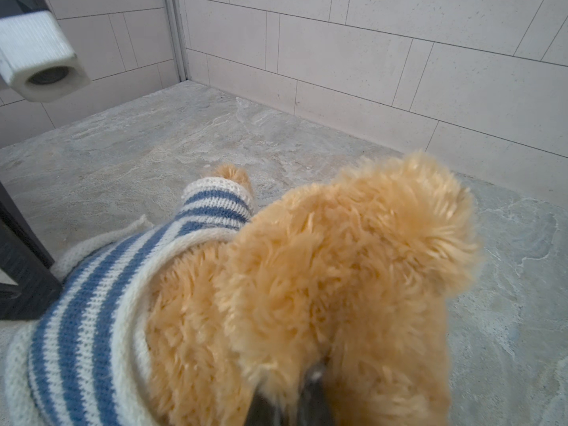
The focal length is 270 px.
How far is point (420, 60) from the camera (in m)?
0.505
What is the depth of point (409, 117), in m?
0.564
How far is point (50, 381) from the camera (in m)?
0.096
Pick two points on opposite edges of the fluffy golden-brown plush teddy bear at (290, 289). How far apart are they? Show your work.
Physical size ≈ 11.0 cm
Edge pixels: (155, 290), (464, 289)
Size in the image = √((464 - 155)² + (290 - 289)²) = 309 px
